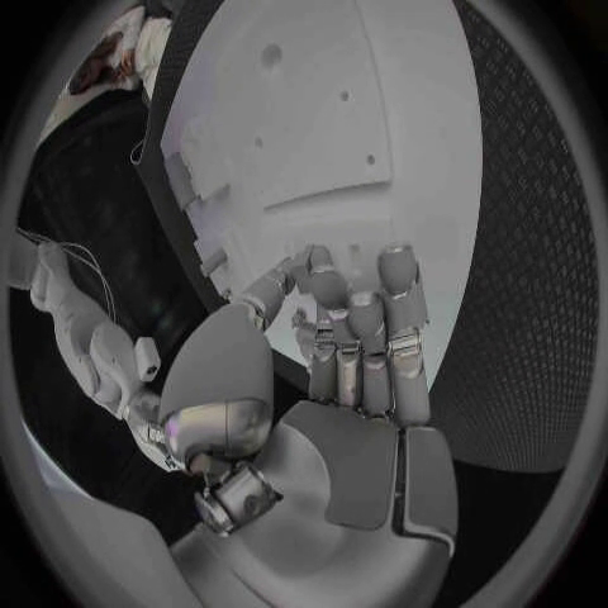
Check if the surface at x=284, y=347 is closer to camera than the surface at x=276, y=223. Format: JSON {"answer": false}
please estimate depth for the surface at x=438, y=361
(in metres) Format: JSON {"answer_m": 0.125}
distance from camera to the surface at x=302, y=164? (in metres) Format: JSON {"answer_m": 0.096}
